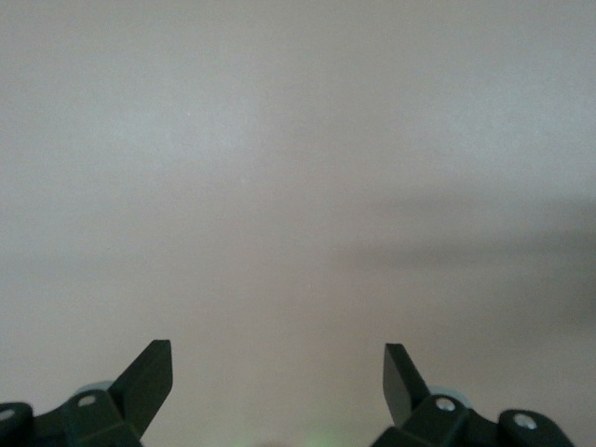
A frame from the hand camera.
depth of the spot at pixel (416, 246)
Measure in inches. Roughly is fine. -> Approximately 24 inches.
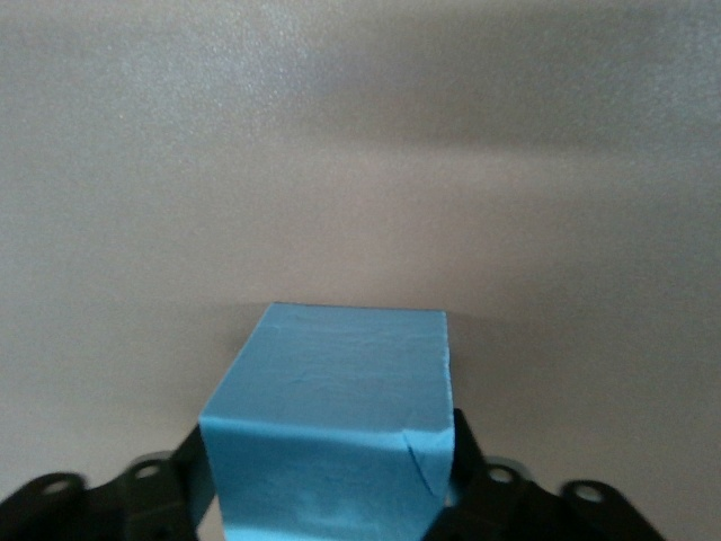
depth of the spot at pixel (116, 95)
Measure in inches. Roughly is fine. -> Approximately 5 inches.
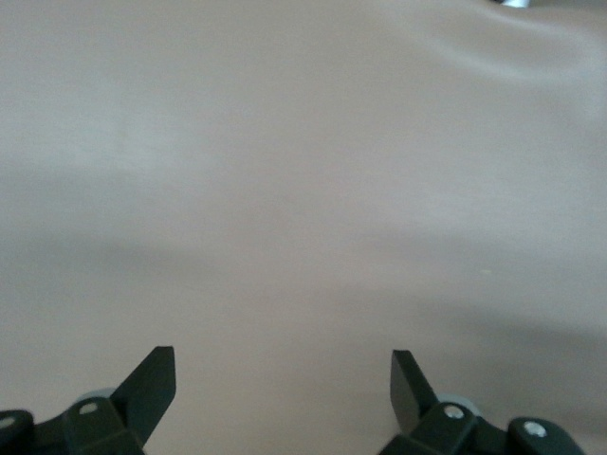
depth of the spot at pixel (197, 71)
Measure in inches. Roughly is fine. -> Approximately 17 inches.
